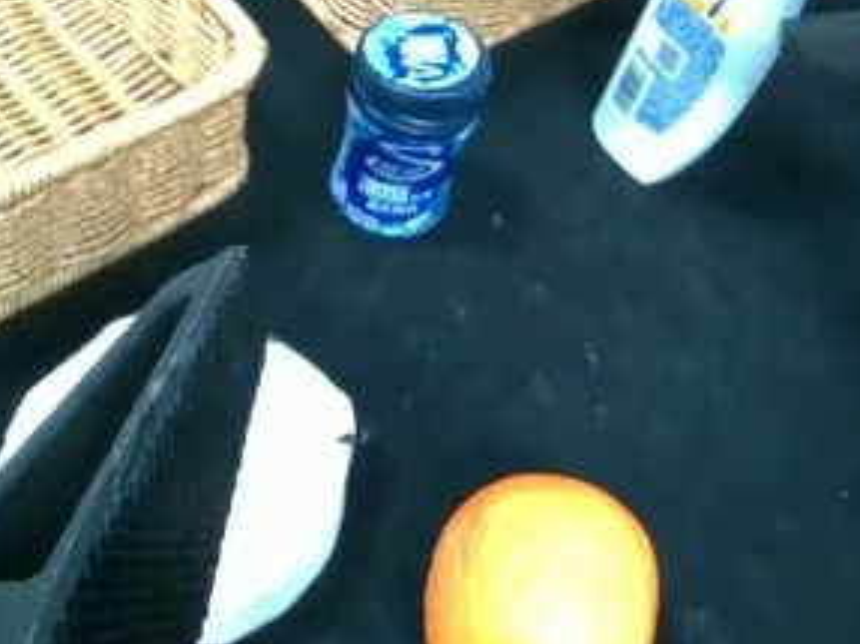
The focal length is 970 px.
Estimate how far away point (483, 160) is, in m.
0.438
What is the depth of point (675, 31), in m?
0.395
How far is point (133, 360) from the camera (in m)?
0.096
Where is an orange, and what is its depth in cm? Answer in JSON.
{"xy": [546, 606], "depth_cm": 27.0}
